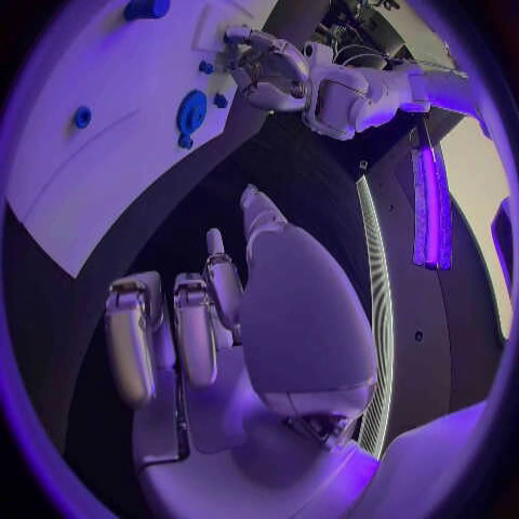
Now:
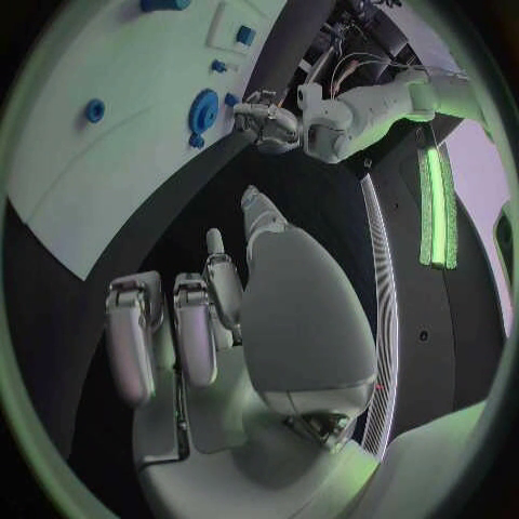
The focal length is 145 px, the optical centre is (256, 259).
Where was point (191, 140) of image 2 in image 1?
[180, 140]
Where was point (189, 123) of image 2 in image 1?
[178, 124]
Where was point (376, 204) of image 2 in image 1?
[372, 206]
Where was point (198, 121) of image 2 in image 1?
[186, 122]
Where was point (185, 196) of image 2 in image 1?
[176, 196]
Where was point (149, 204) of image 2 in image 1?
[139, 204]
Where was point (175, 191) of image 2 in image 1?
[166, 191]
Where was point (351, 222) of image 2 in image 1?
[346, 222]
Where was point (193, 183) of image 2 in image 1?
[184, 183]
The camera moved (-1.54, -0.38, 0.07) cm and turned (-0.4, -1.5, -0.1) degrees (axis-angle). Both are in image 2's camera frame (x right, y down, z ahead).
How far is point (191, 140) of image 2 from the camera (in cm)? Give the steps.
In image 1: (180, 140)
Lens distortion: too large to triangulate
Depth ≈ 19.4 cm
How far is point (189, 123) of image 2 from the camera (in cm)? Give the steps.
In image 1: (178, 124)
Lens distortion: too large to triangulate
Depth ≈ 16.7 cm
